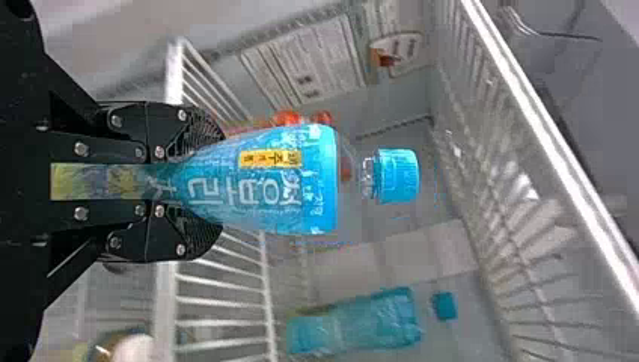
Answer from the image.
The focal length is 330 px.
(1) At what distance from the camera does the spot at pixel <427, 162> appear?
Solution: It's about 591 mm away.
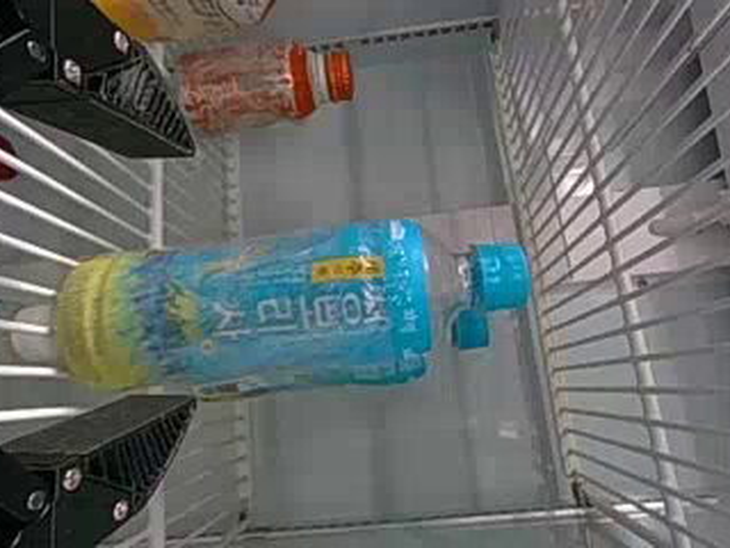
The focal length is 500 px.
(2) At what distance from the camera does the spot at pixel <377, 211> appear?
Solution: It's about 511 mm away.
